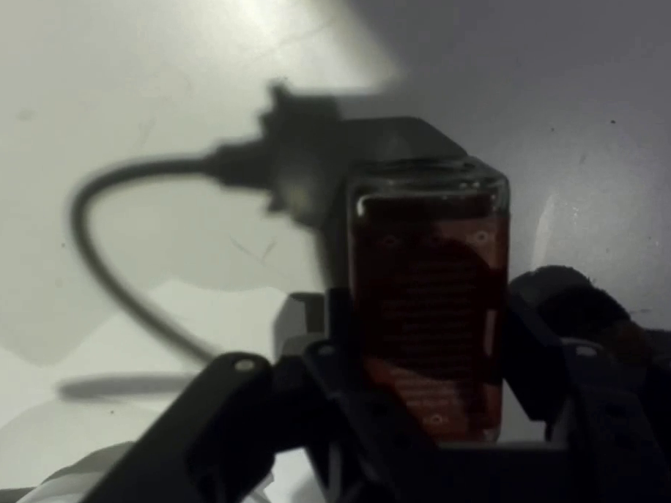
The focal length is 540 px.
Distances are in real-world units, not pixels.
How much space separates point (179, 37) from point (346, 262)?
9.0 centimetres

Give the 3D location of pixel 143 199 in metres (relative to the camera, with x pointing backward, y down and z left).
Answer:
(-0.183, -0.018, 0.066)

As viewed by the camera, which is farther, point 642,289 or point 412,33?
point 642,289

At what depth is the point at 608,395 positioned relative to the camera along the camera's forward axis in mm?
102

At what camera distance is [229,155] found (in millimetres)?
177

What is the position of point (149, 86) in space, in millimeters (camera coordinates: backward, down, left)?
(-171, -53, 60)

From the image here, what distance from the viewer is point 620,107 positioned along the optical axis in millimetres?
167

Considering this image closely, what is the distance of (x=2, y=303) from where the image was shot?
7.77 inches

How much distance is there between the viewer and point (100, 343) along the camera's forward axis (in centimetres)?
20.1

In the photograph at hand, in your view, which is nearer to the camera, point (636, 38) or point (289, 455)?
point (636, 38)

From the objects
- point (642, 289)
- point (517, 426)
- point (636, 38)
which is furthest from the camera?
point (517, 426)

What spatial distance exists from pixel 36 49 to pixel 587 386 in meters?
0.181

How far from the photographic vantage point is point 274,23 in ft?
0.538

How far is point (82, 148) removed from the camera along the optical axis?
17.8 centimetres

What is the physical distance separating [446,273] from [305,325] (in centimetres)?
7.2

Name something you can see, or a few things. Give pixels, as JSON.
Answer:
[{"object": "clear jar", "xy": [431, 265]}]

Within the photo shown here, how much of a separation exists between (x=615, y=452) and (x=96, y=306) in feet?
0.567

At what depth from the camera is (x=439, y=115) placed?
171 mm
